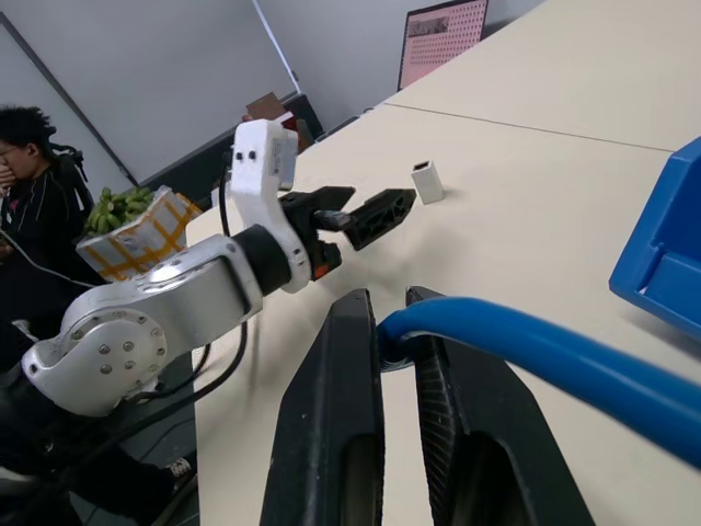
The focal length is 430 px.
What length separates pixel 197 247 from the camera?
27.7 cm

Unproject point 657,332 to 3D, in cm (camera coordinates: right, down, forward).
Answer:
(14.7, 3.1, 20.7)

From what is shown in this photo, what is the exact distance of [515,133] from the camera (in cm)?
41.7

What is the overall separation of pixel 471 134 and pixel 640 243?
302mm

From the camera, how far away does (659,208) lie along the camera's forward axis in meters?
0.181

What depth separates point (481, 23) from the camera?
33.35 inches

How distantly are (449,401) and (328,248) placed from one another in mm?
252

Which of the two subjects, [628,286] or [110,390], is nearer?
[628,286]

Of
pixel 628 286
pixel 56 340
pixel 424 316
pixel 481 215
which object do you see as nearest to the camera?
pixel 424 316

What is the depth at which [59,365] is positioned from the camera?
0.230 m

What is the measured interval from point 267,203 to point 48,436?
0.181 m

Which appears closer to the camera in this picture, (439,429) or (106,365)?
(439,429)

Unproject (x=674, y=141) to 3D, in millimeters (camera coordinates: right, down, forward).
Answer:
(228, -89, 304)

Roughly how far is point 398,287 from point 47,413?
22.8cm

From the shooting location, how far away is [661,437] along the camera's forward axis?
40mm

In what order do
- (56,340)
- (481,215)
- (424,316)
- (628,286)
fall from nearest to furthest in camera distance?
(424,316), (628,286), (56,340), (481,215)

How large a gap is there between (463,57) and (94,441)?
71.8 centimetres

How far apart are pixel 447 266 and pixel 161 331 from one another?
193 millimetres

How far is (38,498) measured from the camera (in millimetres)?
241

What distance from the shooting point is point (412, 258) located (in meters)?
0.338

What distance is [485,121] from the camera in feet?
1.552

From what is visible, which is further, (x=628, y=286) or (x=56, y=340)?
(x=56, y=340)

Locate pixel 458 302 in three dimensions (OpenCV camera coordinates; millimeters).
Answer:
(15, 5, 62)
